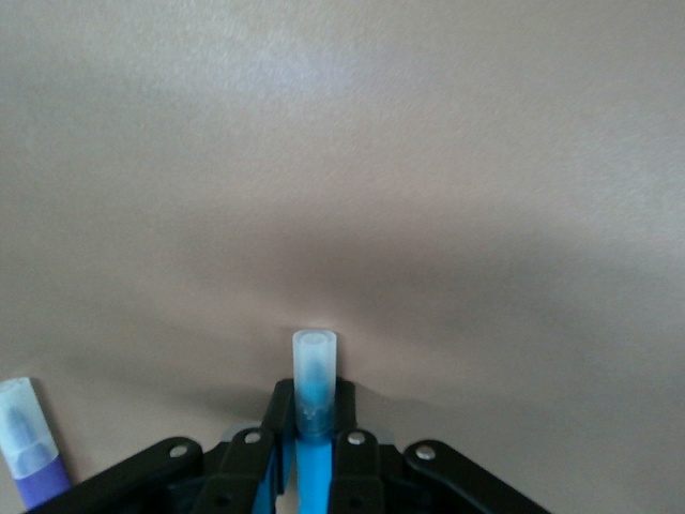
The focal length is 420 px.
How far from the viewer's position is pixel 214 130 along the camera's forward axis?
0.14 m

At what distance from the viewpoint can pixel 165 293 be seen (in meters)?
0.15

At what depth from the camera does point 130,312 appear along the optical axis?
0.505 feet

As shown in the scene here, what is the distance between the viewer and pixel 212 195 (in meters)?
0.14

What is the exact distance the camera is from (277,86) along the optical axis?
0.436 feet

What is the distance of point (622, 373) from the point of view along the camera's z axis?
0.496 feet

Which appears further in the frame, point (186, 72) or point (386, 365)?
point (386, 365)

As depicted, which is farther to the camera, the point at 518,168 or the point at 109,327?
the point at 109,327

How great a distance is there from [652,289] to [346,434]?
4.60 inches

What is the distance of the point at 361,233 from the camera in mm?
143

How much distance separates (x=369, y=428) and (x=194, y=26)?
0.15 metres

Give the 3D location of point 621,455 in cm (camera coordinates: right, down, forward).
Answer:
(10.7, 7.6, 15.9)

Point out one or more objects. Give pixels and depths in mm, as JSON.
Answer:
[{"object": "blue marker", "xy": [315, 428], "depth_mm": 145}]

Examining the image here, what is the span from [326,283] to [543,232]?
0.250 ft

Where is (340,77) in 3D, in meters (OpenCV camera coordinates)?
(-0.001, -0.058, 0.131)

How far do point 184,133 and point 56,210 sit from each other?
56 mm

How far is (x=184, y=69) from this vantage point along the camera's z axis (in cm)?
13.3

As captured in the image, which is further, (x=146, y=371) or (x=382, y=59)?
(x=146, y=371)
